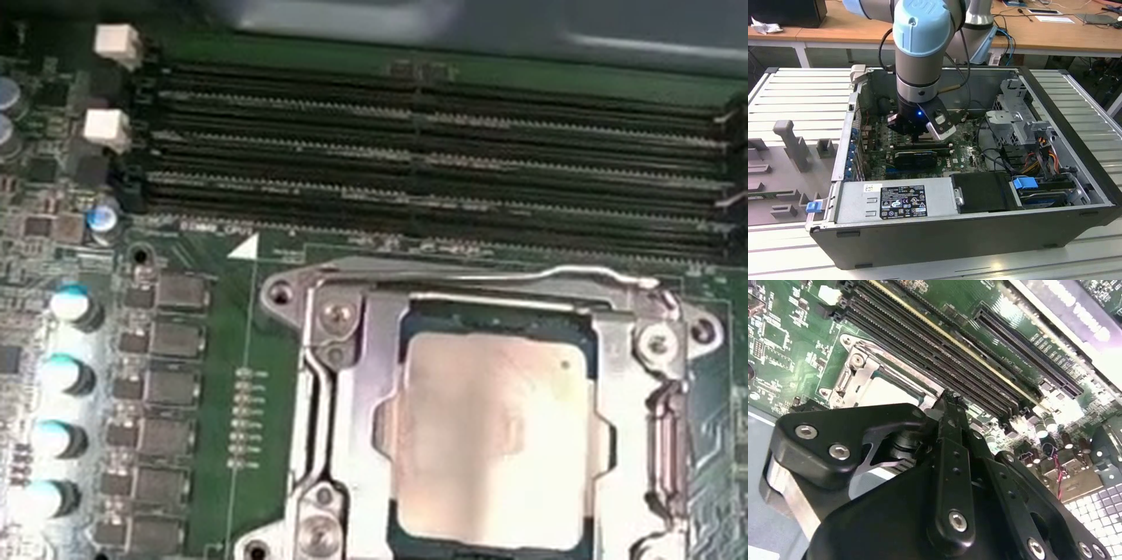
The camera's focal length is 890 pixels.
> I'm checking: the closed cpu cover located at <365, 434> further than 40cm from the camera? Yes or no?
no
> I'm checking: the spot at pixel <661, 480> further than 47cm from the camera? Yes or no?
no
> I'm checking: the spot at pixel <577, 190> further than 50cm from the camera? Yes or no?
no
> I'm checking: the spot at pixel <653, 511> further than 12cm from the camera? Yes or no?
yes
